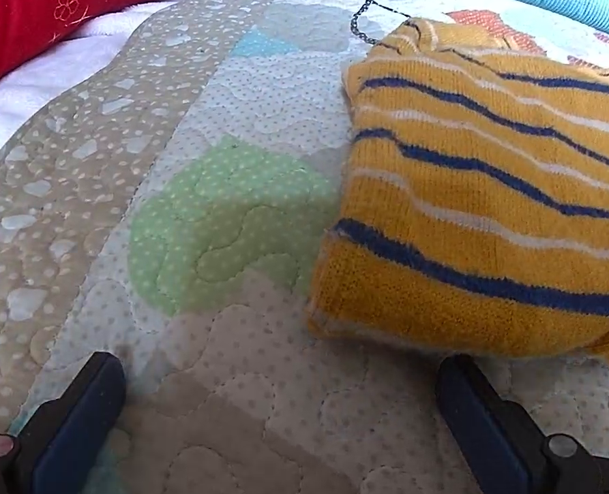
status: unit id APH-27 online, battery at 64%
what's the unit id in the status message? APH-27
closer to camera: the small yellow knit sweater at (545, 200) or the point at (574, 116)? the small yellow knit sweater at (545, 200)
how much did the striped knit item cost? i can't tell its price from a photo.
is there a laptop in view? no, there isn't one
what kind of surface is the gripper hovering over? a quilted patchwork bedspread
